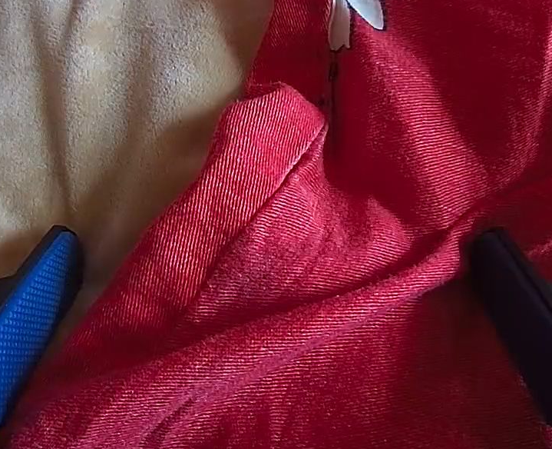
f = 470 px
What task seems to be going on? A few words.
Handling or folding fabric
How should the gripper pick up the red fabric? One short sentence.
Pinch a raised fold gently and lift it slowly.
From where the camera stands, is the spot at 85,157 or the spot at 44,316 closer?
The spot at 44,316.
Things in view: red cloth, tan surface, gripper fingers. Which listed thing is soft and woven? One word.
Cloth
